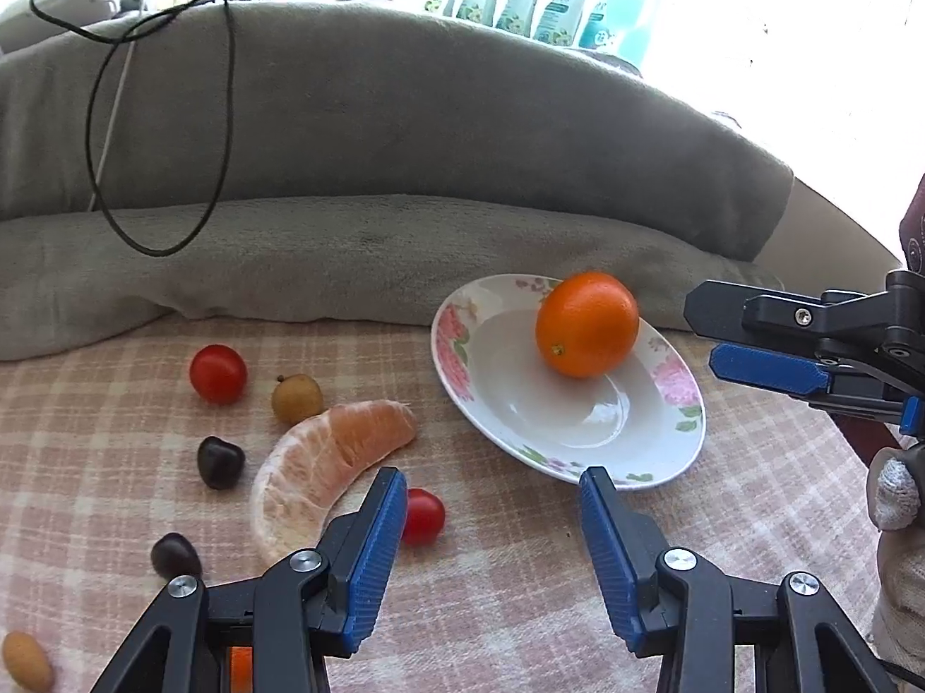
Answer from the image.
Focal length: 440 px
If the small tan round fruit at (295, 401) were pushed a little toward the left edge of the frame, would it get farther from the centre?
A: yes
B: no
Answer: A
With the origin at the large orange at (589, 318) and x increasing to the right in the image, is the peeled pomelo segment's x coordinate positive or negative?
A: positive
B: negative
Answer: B
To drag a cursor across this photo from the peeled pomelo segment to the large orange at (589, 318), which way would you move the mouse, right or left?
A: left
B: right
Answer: B
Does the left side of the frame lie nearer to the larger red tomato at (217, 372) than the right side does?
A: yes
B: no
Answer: A
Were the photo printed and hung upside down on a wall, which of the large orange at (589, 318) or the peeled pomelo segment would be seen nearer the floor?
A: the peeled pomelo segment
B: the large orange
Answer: B
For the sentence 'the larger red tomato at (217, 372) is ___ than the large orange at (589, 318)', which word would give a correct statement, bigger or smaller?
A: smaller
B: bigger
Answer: A
